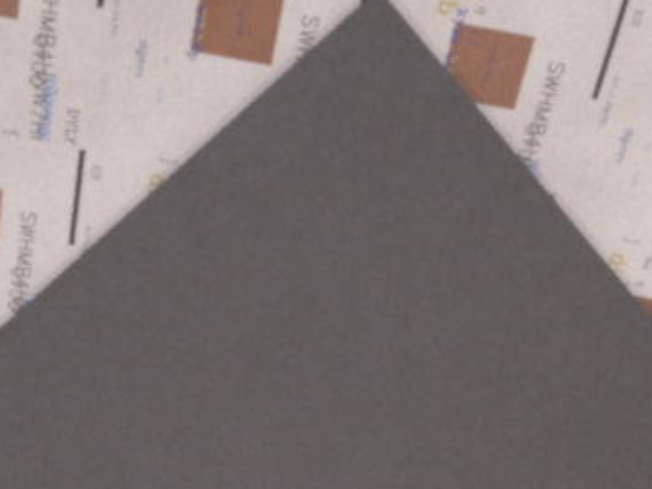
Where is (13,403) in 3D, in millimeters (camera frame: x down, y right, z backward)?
(44, -86, -240)

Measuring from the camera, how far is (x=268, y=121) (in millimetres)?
217

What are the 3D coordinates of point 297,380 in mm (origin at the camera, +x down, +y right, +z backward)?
(37, -8, -244)

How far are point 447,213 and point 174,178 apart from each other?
7.0cm

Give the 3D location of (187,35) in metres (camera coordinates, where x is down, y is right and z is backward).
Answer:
(-0.050, -0.033, -0.209)

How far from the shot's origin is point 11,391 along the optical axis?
23.8cm

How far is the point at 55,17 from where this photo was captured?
20.4cm

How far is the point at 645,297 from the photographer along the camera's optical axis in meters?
0.246

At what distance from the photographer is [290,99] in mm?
216

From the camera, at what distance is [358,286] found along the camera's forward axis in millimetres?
236

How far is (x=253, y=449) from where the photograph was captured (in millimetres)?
252

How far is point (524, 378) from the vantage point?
9.86 inches

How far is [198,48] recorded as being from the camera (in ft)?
0.690
